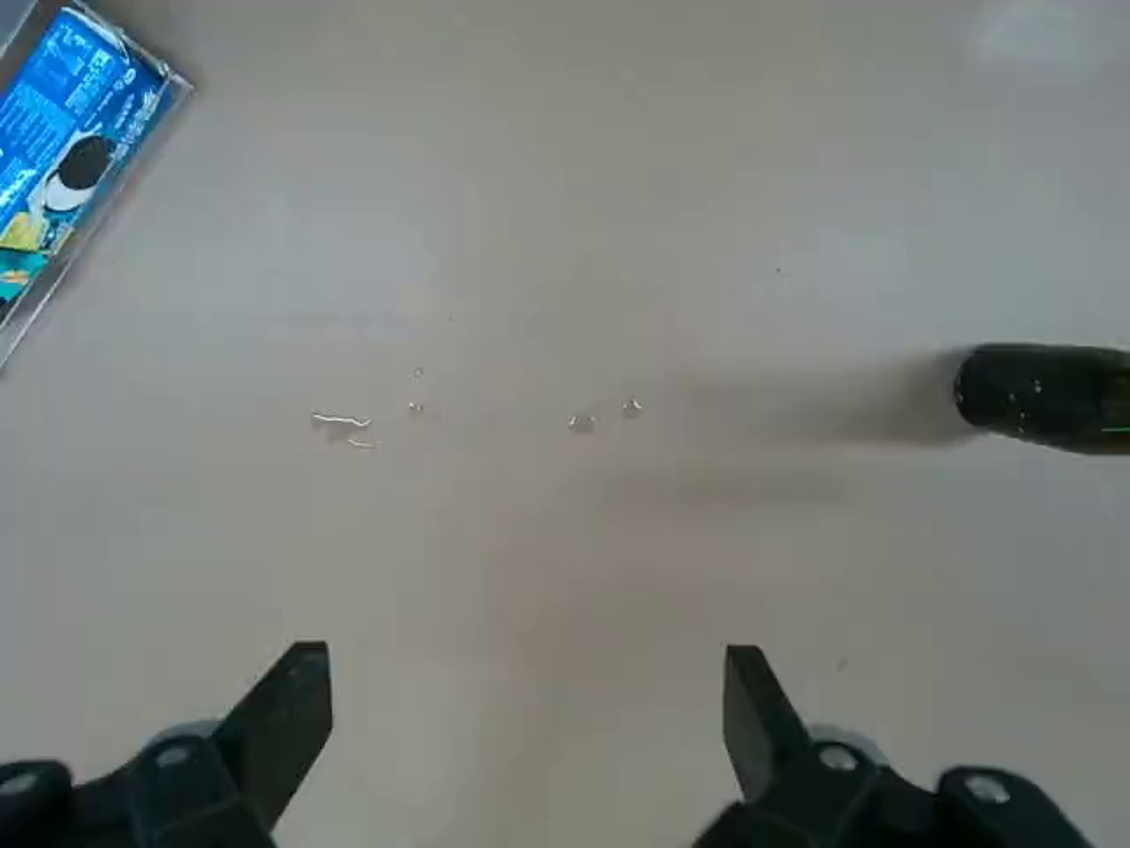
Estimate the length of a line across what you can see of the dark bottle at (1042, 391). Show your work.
Real size: about 8.1 cm
Opposite edges: (1040, 442), (1044, 347)
Apparent size = sqrt((1044 - 1040)^2 + (442 - 347)^2) = 95 px
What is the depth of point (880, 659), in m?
0.69
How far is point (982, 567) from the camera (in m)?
0.69
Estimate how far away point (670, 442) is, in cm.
64.6
